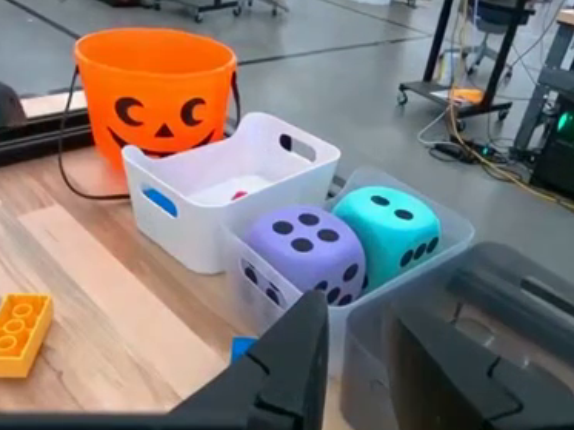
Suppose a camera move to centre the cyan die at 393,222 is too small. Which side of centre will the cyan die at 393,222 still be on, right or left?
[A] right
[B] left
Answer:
A
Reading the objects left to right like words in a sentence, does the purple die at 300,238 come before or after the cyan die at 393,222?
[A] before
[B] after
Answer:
A
